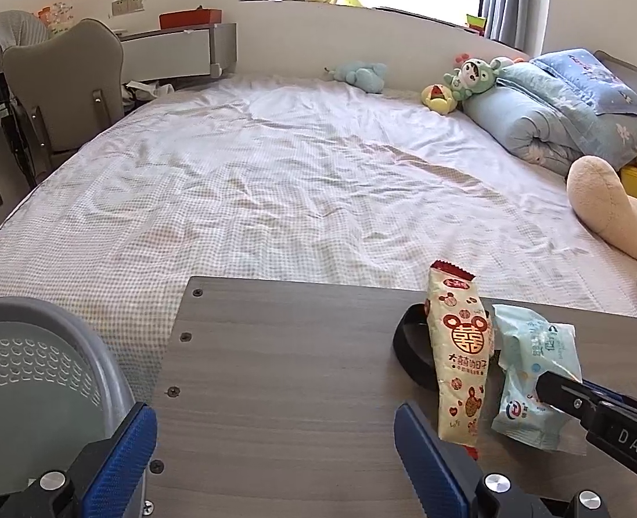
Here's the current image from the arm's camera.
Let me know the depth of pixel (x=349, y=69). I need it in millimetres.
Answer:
~1418 mm
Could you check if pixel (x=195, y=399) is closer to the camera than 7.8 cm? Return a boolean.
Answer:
False
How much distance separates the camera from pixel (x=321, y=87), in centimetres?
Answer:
~133.6 cm
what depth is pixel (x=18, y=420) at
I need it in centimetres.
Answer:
~23.5 cm
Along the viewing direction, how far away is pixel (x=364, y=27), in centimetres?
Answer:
~141.1 cm
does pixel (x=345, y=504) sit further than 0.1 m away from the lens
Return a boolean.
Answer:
True
